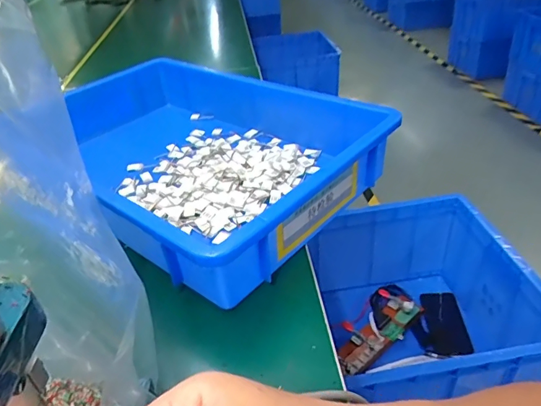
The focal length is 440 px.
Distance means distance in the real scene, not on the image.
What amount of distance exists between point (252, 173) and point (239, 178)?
0.017 m

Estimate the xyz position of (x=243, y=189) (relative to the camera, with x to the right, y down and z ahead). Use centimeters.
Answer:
(-3.0, -1.5, 48.8)

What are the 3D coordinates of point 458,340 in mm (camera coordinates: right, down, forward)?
(410, 300, 961)

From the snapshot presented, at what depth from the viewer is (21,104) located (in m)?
0.458

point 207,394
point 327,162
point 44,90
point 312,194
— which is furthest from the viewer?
point 327,162

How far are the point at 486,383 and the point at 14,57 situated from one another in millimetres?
760

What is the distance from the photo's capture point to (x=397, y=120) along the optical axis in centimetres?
45.8

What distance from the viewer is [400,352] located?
90.1cm

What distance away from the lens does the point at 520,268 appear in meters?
0.795

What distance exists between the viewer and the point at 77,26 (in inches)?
63.48

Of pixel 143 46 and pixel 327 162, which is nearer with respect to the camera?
pixel 327 162

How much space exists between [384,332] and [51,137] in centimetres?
74.1

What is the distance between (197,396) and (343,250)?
0.812 m

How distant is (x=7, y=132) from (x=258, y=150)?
27.5 cm

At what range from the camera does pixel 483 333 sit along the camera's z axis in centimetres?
88.2

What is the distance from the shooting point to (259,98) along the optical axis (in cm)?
56.7

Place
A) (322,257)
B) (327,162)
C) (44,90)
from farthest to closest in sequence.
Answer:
(322,257)
(327,162)
(44,90)

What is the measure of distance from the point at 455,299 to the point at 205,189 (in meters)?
0.800

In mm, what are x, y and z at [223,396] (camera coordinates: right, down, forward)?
(-22, 92, 209)

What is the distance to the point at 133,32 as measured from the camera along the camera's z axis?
153.8 cm

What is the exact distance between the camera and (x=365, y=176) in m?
0.468

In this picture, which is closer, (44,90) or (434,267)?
(44,90)

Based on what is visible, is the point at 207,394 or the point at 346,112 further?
the point at 346,112
